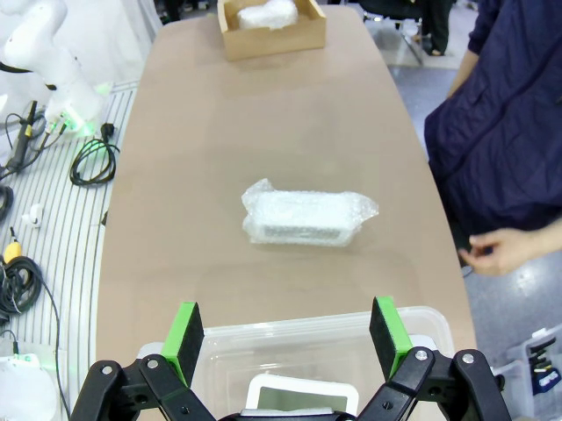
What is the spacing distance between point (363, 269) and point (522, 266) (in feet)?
4.801

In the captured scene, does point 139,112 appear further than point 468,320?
Yes

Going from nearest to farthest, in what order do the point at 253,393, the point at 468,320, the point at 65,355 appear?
the point at 253,393
the point at 468,320
the point at 65,355

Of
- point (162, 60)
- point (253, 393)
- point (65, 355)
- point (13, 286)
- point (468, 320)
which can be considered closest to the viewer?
point (253, 393)

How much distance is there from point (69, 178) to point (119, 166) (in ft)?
0.982

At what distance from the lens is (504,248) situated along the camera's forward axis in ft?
1.491

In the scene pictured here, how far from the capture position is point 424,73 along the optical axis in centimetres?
198.2

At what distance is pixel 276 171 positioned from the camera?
0.552 m

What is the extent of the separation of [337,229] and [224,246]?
18.0 centimetres

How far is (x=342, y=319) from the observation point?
346mm

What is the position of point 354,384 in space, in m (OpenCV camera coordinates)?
(0.101, 0.233, 0.398)

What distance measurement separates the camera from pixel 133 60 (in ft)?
5.695

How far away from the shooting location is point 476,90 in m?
0.491

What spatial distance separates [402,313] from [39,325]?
747 mm

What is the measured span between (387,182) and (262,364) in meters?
0.359

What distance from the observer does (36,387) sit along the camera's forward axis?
17.81 inches

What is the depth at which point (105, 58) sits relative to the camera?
1.653m

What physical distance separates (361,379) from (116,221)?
1.576 feet

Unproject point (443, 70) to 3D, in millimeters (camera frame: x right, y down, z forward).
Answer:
(1202, -1101, 2006)

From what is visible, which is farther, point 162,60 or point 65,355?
point 162,60

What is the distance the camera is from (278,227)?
1.437ft

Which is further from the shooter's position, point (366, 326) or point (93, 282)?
point (93, 282)

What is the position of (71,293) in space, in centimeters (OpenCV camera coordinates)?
(-47.3, 17.0, 59.9)
